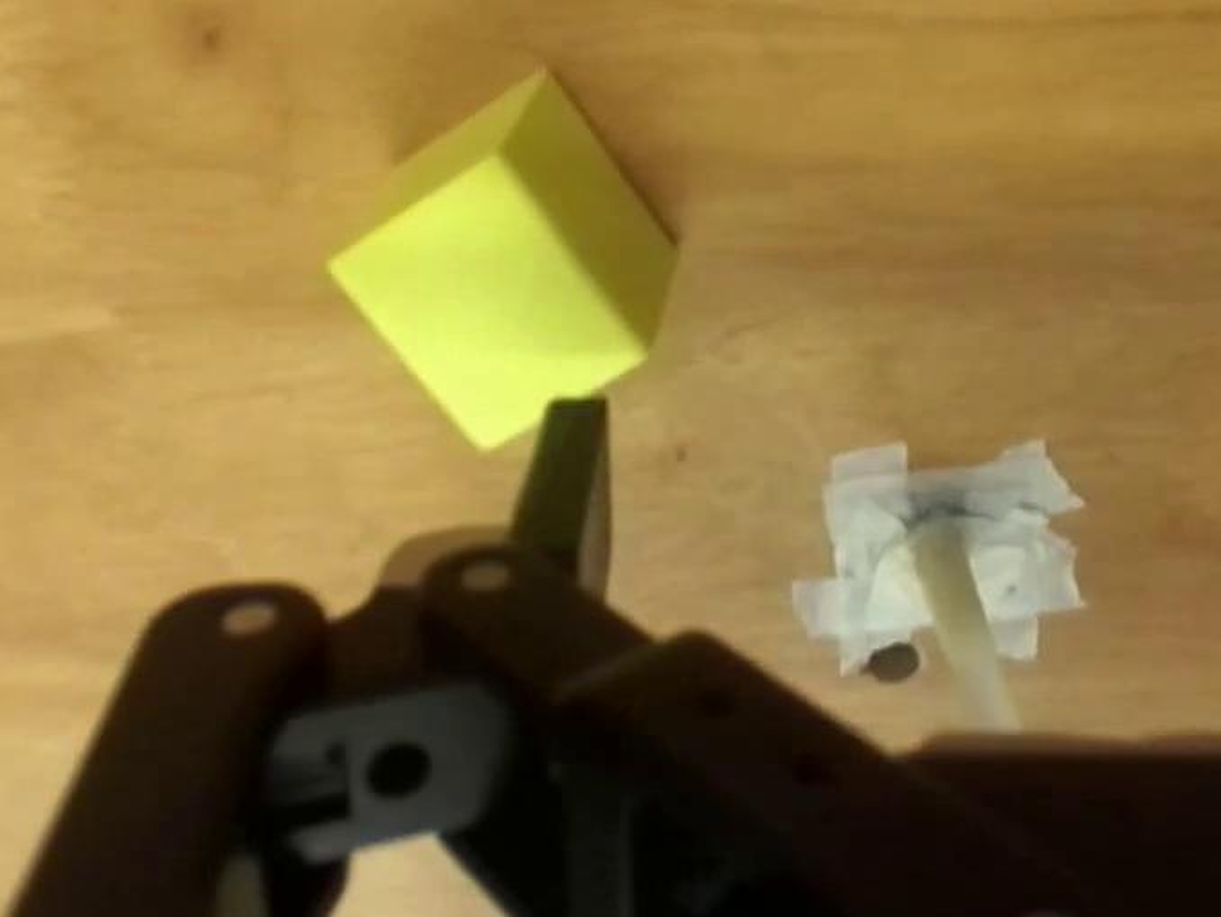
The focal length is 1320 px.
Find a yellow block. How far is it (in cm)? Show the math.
Pixel: (501, 267)
Endpoints: (395, 352), (630, 185)
Span in pixels = √((630 - 395)² + (352 - 185)²) = 288 px
Real span ≈ 4.0 cm
Distance from the camera = focal length · real span / span in pixels = 1320 · 4.0 / 288 = 18.3 cm
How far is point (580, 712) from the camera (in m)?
0.092
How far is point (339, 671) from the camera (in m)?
0.110
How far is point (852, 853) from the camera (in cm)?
7.5
